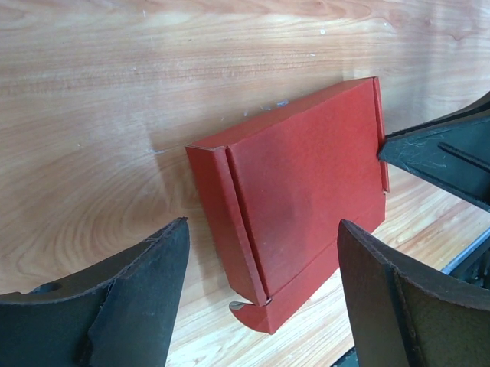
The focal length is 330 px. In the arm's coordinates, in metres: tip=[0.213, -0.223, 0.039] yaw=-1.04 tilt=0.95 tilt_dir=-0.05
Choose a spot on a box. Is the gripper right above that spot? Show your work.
Box: at (289, 172)
Spot straight below the gripper: (262, 225)
Error right in the image: about 0.018 m
Error up in the image: about 0.022 m
Image right, in the arm's axes = (cos(yaw), sin(yaw)) = (cos(-1.04), sin(-1.04)) = (0.506, -0.862)
Image up, in the arm's axes = (-sin(yaw), cos(yaw)) = (0.862, 0.506)
Move = error right * image right + error up * image up = 0.018 * (0.506, -0.862) + 0.022 * (0.862, 0.506) = (0.028, -0.004) m
Target = tip + move = (0.213, -0.223) + (0.028, -0.004) = (0.241, -0.227) m
Length of the move = sqrt(0.028^2 + (-0.004)^2) = 0.028 m
Lined up (within 0.02 m)? 0.028 >= 0.02, so no
